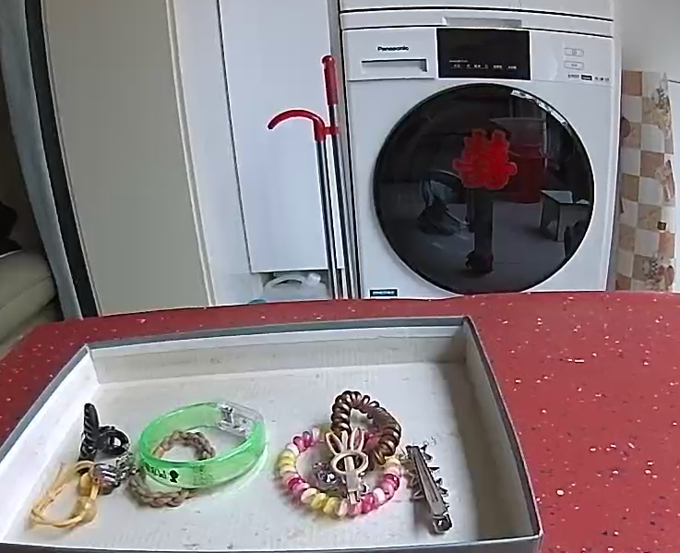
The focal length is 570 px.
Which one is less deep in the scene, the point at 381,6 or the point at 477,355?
For the point at 381,6 versus the point at 477,355, closer to the camera is the point at 477,355.

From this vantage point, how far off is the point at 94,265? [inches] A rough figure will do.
The camera sees the point at 94,265 at a depth of 43 in.

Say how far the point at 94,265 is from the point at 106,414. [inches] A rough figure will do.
The real-world distance between the point at 94,265 and the point at 106,414 is approximately 31 in.

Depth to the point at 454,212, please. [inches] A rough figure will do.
The distance from the camera to the point at 454,212 comes out to 50 in.

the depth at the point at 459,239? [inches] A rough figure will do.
The point at 459,239 lies at roughly 51 in from the camera.

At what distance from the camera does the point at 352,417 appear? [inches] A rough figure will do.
The image puts the point at 352,417 at a depth of 13 in.

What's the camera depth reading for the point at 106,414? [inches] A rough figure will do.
From where the picture was taken, the point at 106,414 is about 15 in away.

